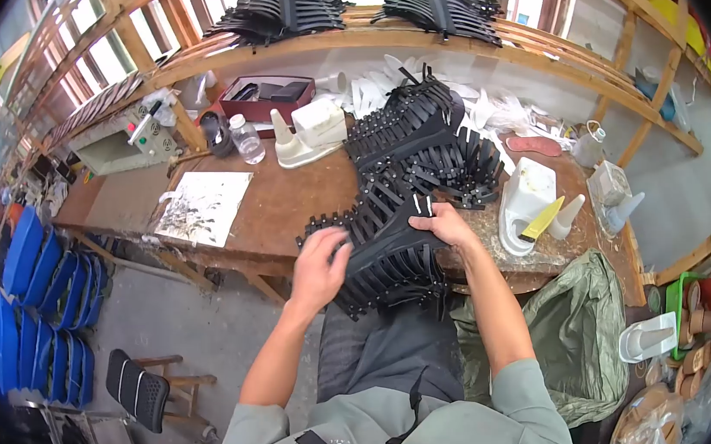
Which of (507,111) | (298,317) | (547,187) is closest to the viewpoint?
(298,317)

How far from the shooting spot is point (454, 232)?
16.83 inches

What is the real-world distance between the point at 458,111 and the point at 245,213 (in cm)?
66.7

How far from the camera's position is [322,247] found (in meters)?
0.384

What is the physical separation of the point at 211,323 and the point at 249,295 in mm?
288

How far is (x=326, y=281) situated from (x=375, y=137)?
43.4 cm

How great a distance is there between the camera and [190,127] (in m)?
0.713

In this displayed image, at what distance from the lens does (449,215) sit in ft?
1.474

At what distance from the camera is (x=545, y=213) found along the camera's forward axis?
0.458 meters

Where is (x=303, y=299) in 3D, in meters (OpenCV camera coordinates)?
(-0.075, 0.110, 0.365)

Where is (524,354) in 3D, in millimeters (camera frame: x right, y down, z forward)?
(271, 208, 325)

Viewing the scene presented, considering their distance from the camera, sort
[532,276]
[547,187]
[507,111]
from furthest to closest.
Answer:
[507,111] → [532,276] → [547,187]

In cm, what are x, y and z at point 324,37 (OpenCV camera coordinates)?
(-6.2, -38.1, 45.1)

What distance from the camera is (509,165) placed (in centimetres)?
65.2

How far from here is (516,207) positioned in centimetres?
50.7

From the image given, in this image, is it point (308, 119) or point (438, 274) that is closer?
point (438, 274)

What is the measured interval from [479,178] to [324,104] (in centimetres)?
43.6

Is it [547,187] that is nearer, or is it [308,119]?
[547,187]

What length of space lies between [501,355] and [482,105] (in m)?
0.710

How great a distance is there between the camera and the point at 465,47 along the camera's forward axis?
0.426 meters

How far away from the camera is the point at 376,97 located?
73.1 centimetres

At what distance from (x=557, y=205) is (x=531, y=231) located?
0.083 m

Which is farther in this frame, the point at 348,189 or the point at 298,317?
the point at 348,189
